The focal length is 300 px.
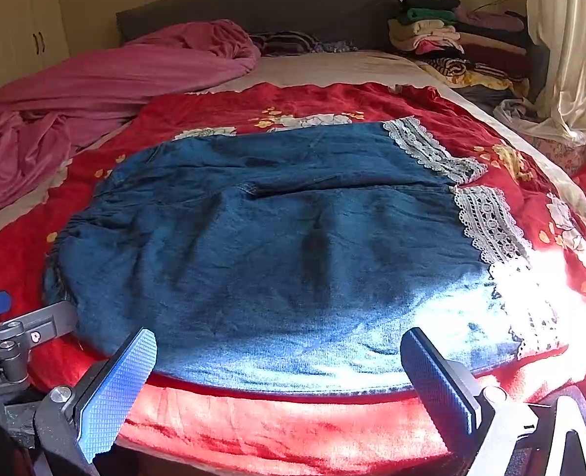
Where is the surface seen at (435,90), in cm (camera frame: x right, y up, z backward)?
(33.8, 34.8, -59.3)

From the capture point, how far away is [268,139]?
0.408 m

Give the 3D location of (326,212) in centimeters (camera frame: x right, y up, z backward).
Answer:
(3.0, 2.3, -26.7)

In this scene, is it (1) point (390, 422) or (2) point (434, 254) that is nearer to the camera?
(1) point (390, 422)

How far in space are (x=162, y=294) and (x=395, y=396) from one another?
190 millimetres

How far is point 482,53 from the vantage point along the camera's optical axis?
1.277 m

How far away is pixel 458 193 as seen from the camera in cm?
28.1

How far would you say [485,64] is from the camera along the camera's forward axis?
1.304 m

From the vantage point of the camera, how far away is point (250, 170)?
363 mm

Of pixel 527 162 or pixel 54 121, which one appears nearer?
pixel 527 162

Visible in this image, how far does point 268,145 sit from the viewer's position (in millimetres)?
399

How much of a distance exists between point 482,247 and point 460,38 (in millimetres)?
1789

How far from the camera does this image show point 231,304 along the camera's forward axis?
0.215m

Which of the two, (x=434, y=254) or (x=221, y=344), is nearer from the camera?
(x=221, y=344)

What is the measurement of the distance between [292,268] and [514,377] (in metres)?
0.193

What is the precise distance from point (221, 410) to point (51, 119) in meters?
0.775

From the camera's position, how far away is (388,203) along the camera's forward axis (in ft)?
0.923
